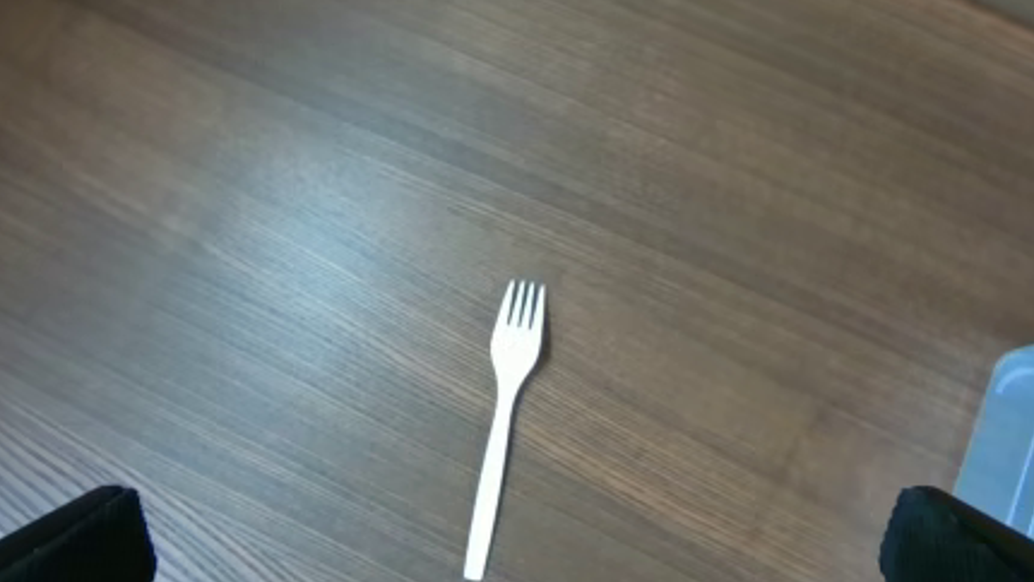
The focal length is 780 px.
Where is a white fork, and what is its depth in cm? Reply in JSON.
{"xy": [520, 316], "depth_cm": 45.6}
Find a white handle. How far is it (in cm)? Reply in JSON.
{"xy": [489, 487], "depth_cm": 43.5}
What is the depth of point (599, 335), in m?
0.459
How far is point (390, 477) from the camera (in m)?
0.441
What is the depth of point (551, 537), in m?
0.432
